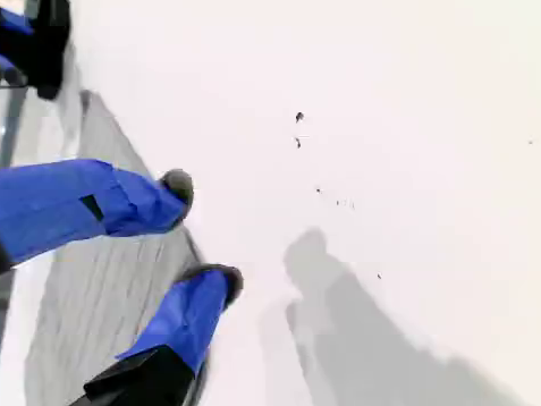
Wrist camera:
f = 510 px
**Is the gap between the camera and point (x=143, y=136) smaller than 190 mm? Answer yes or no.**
No

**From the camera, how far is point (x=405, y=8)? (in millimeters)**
It's roughly 137 mm from the lens.

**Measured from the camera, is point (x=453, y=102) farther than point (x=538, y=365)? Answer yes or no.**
Yes

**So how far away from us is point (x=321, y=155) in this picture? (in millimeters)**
It's about 157 mm away.

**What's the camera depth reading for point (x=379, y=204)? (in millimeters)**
Around 134 mm.

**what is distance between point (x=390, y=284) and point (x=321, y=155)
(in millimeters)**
About 48 mm.

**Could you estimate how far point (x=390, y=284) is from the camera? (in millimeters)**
Its depth is about 126 mm.

